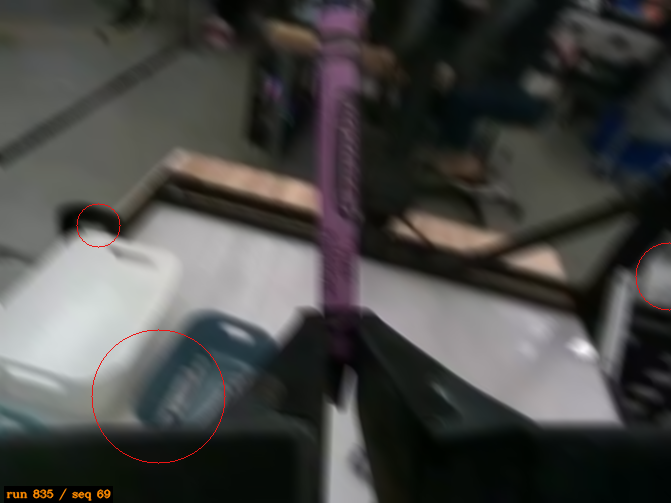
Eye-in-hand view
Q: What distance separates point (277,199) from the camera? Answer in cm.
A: 82.6
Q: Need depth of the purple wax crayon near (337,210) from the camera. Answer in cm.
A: 9.4
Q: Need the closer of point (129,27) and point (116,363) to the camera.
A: point (116,363)
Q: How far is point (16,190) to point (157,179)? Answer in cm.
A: 153.5
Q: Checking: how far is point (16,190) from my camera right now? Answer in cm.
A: 184.2
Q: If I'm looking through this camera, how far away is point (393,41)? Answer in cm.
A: 28.0
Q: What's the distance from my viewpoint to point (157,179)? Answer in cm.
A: 75.9
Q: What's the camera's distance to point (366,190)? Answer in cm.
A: 67.4
